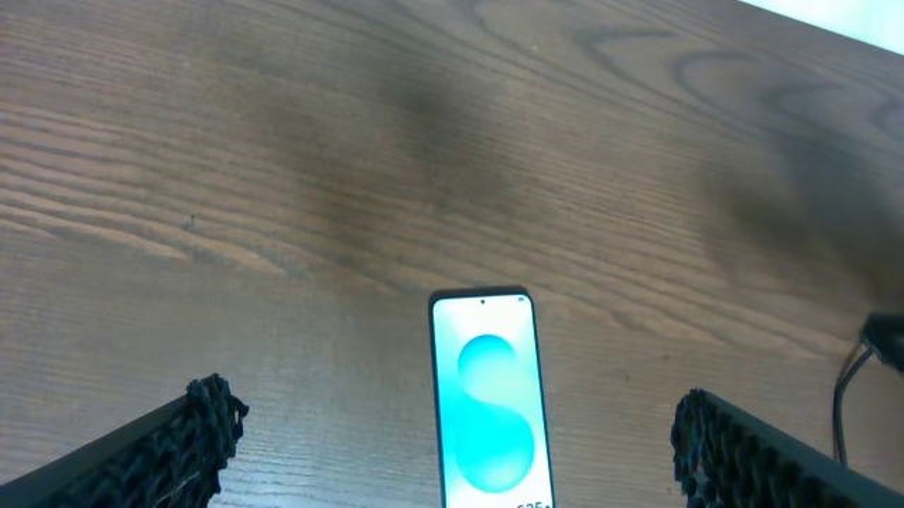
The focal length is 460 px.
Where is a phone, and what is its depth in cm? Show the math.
Location: (488, 378)
Edges: (435, 403), (543, 395)
Apparent span = √((543 − 435)² + (403 − 395)²) = 108 px
Physical span ≈ 7.6 cm
Distance = focal length × physical span ÷ apparent span = 460 × 7.6 ÷ 108 = 32.4 cm
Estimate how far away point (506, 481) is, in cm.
30.1
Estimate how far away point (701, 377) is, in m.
0.360
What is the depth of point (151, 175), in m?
0.298
